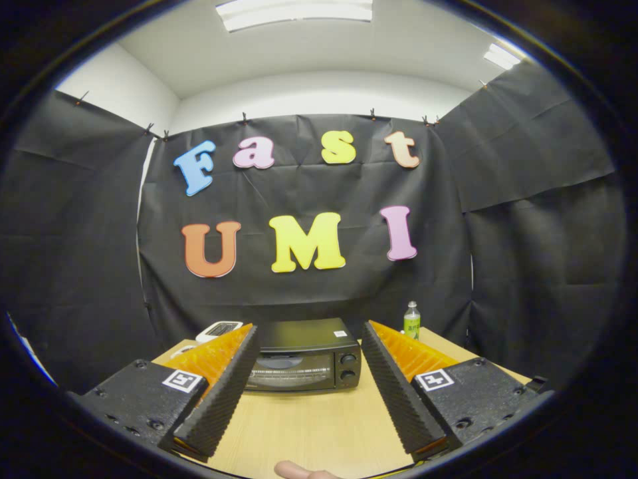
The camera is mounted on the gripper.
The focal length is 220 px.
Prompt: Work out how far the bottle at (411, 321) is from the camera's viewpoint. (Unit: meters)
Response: roughly 0.668 m

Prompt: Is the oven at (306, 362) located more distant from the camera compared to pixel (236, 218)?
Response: no

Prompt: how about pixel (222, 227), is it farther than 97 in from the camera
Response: no

